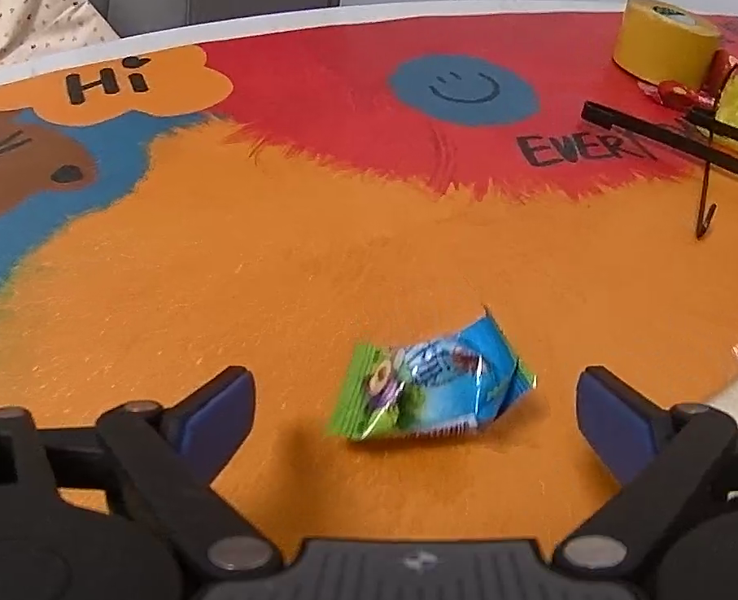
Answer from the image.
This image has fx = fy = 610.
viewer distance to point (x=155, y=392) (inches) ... 8
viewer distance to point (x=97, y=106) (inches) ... 12
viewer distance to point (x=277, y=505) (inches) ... 7
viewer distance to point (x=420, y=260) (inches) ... 10
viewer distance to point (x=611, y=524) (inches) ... 3
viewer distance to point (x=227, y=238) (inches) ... 10
